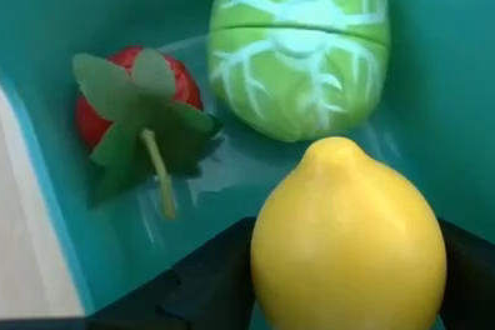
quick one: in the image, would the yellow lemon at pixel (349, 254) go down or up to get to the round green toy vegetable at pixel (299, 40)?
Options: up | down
up
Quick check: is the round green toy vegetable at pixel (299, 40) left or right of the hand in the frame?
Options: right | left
left
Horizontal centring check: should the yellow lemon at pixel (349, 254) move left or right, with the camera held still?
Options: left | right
left
